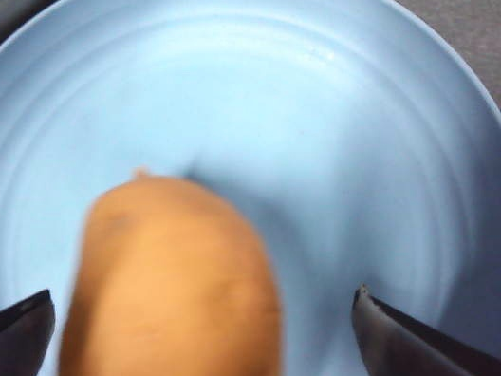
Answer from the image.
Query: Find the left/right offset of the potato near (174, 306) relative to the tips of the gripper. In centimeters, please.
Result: left: 0.7cm
